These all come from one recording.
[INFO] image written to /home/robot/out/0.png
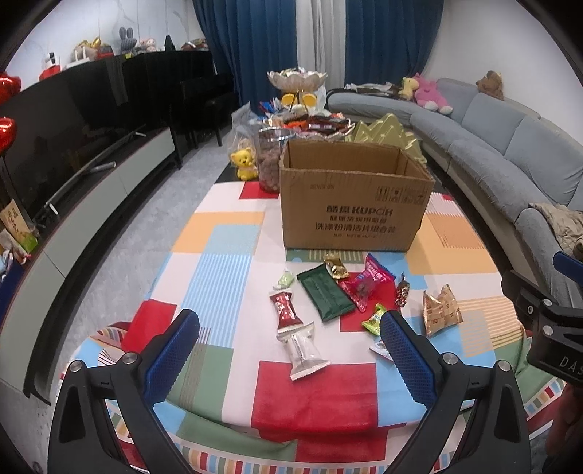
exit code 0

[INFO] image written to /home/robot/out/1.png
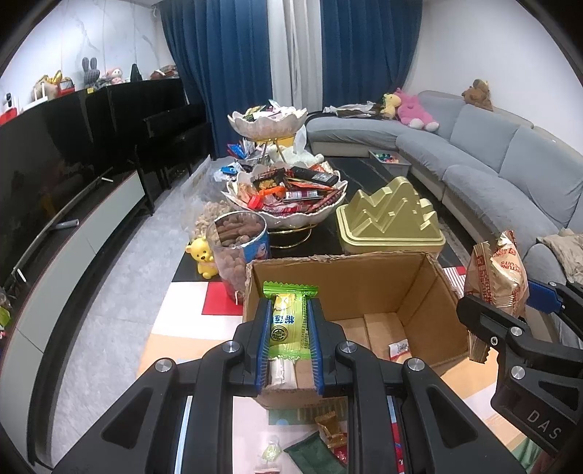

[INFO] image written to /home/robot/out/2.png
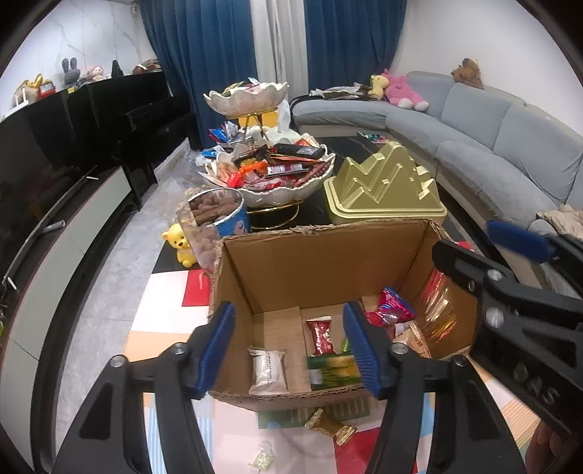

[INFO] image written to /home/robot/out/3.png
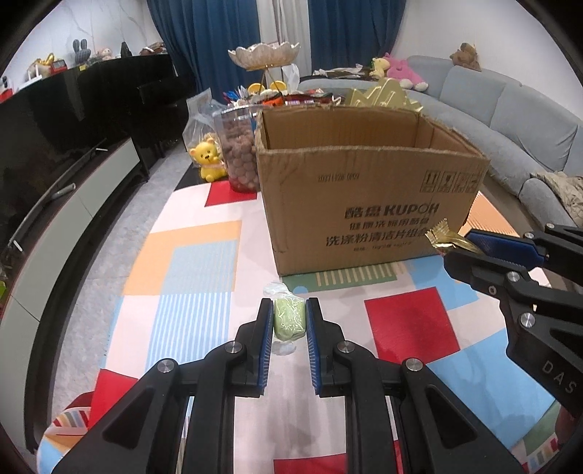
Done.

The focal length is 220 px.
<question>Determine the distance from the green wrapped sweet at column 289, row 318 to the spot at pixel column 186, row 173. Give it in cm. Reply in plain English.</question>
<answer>My estimate is 49.7 centimetres.</answer>
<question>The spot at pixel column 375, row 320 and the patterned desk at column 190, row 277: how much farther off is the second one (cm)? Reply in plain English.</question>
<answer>by 5.8 centimetres</answer>
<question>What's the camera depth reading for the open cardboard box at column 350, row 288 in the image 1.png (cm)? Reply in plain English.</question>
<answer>The depth is 29.3 centimetres.</answer>
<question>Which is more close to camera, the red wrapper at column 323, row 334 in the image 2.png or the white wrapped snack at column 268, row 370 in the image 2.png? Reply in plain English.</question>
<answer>That would be the white wrapped snack.</answer>
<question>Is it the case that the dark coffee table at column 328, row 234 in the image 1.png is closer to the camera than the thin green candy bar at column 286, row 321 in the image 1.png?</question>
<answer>No.</answer>
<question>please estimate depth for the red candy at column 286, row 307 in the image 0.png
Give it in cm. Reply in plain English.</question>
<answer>Somewhere near 30.0 centimetres.</answer>
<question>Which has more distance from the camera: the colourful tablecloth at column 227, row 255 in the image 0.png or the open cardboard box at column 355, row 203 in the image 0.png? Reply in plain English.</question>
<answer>The colourful tablecloth.</answer>
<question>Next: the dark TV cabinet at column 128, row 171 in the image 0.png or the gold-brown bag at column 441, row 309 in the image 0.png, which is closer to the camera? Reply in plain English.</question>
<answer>The gold-brown bag, I think.</answer>
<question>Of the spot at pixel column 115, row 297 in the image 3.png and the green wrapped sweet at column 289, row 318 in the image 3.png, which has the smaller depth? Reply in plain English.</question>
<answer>It looks like the green wrapped sweet at column 289, row 318 in the image 3.png is nearer.</answer>
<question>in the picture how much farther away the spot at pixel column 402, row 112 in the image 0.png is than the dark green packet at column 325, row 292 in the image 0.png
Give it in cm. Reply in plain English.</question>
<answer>Roughly 121.4 centimetres.</answer>
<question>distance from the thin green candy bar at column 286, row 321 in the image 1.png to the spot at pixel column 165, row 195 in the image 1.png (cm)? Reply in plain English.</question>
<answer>Somewhere around 208.3 centimetres.</answer>
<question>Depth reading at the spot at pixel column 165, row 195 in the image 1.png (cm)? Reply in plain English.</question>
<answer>About 178.6 centimetres.</answer>
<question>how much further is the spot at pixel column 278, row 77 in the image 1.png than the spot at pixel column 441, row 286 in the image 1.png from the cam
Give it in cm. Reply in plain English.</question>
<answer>by 166.3 centimetres</answer>
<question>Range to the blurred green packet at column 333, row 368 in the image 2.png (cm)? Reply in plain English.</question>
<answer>The blurred green packet at column 333, row 368 in the image 2.png sits about 22.5 centimetres away.</answer>
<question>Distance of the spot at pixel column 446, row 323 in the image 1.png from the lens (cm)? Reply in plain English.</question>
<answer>I'd say 21.3 centimetres.</answer>
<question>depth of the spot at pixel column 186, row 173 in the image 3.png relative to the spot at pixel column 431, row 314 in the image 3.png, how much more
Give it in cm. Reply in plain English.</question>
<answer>Around 28.0 centimetres, I think.</answer>
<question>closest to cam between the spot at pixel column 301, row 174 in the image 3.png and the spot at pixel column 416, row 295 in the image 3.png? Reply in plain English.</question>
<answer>Should be the spot at pixel column 301, row 174 in the image 3.png.</answer>
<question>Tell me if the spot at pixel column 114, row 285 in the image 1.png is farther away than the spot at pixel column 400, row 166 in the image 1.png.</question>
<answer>No.</answer>
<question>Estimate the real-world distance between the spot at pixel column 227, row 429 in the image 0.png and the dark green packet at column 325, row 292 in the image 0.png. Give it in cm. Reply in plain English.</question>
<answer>~23.7 centimetres</answer>
